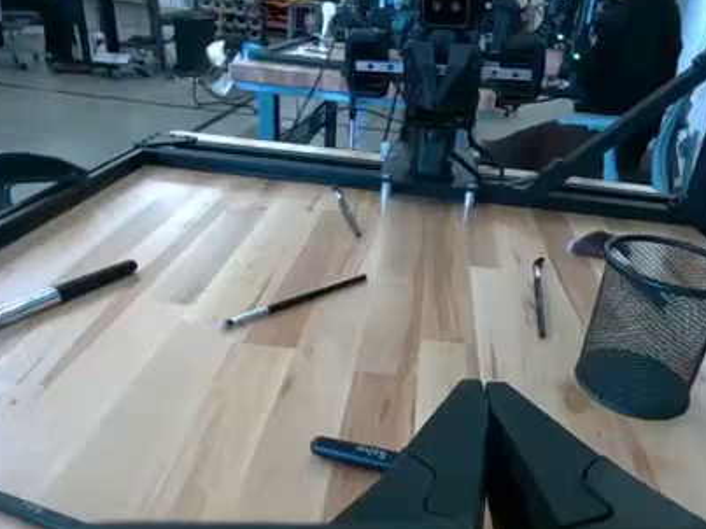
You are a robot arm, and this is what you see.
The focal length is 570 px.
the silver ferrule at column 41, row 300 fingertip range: 42 cm
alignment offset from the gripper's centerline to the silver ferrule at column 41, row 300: left 30 cm, down 7 cm
